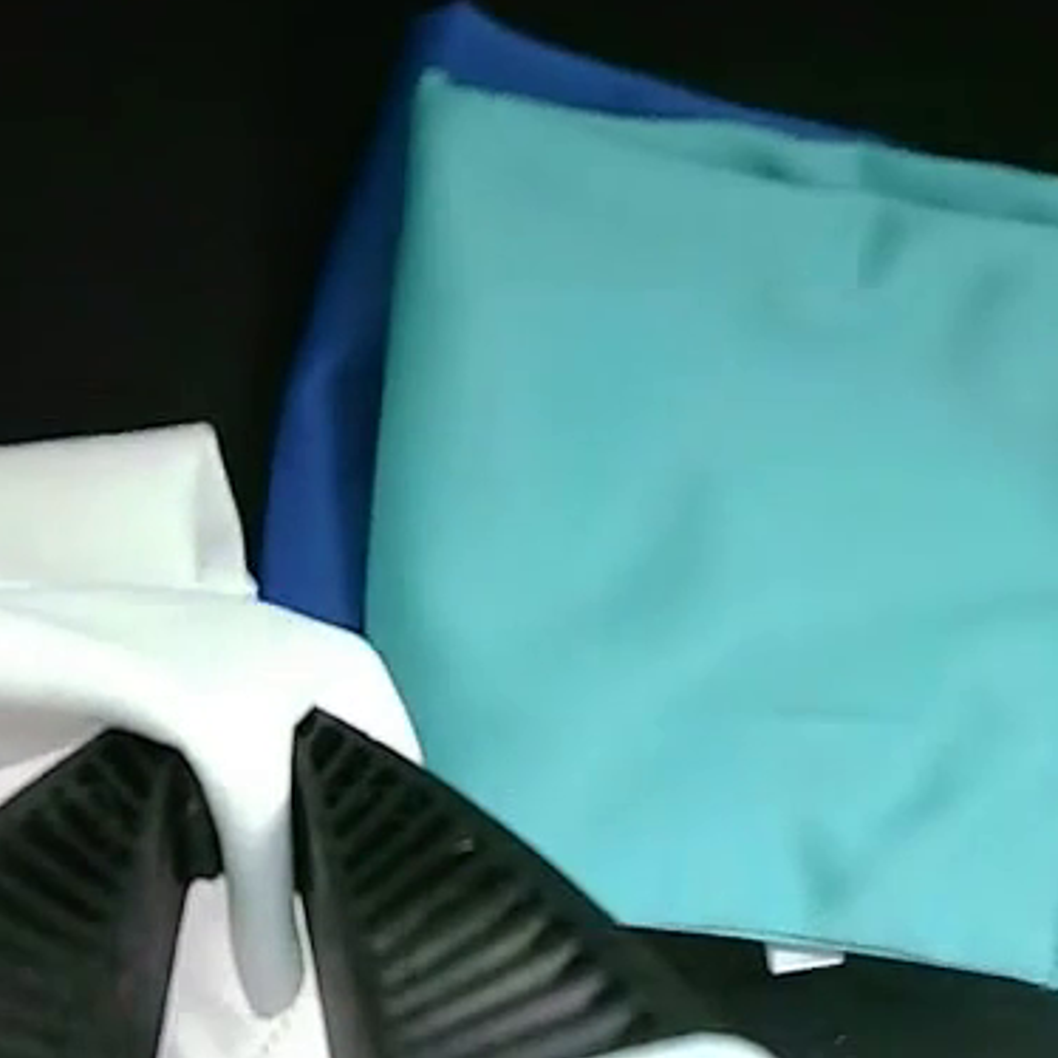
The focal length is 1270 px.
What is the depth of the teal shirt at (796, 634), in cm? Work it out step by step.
Actual size ≈ 14.4 cm
Opposite edges: (754, 934), (866, 147)
Size in pixels = sqrt((866 - 754)^2 + (934 - 147)^2) = 795 px
Distance from the camera = focal length * actual size / size in pixels = 1270 * 14.4 / 795 = 23.0 cm
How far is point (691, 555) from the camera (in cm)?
22.5
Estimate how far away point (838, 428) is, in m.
0.231
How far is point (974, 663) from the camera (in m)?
0.232
